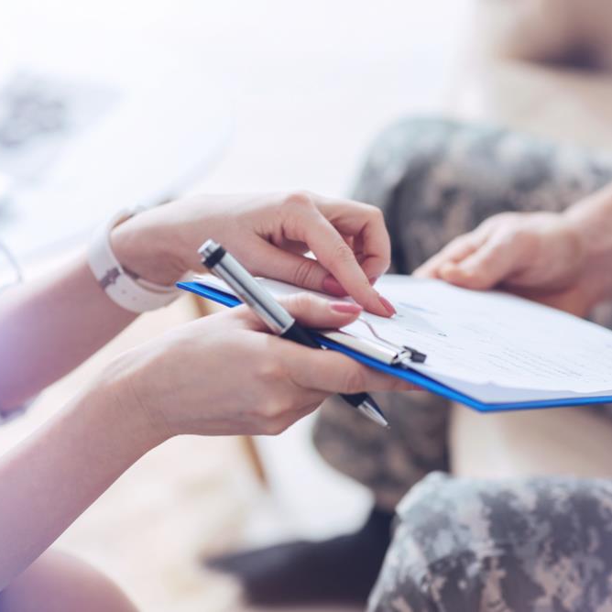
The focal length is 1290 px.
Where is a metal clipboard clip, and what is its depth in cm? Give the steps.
Location: (377, 348)
Edge pixels: (321, 333), (424, 361)
Size in pixels = sqrt((424 - 321)^2 + (361 - 333)^2) = 107 px
Actual size: about 5.3 cm
Depth = focal length * actual size / size in pixels = 1290 * 5.3 / 107 = 63.9 cm
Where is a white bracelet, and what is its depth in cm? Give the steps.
Location: (121, 277)
Edge pixels: (95, 231), (150, 310)
Size in pixels = sqrt((150 - 95)^2 + (310 - 231)^2) = 96 px
Actual size: about 6.1 cm
Depth = focal length * actual size / size in pixels = 1290 * 6.1 / 96 = 82.0 cm
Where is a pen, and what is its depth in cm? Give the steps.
Location: (273, 313)
Edge pixels: (203, 244), (387, 425)
Size in pixels = sqrt((387 - 203)^2 + (425 - 244)^2) = 258 px
Actual size: about 12.9 cm
Depth = focal length * actual size / size in pixels = 1290 * 12.9 / 258 = 64.5 cm
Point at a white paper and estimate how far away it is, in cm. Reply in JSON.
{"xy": [520, 344], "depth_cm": 71.8}
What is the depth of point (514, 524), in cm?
78.3
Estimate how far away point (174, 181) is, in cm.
103.1
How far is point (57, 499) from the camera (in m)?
0.684
